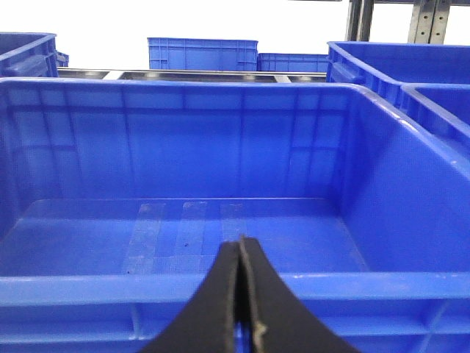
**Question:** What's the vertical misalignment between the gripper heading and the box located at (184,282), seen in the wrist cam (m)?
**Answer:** down: 0.023 metres

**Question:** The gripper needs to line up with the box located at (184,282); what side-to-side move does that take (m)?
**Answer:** left: 0.022 metres

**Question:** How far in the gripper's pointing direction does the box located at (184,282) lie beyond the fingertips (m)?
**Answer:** 0.021 metres

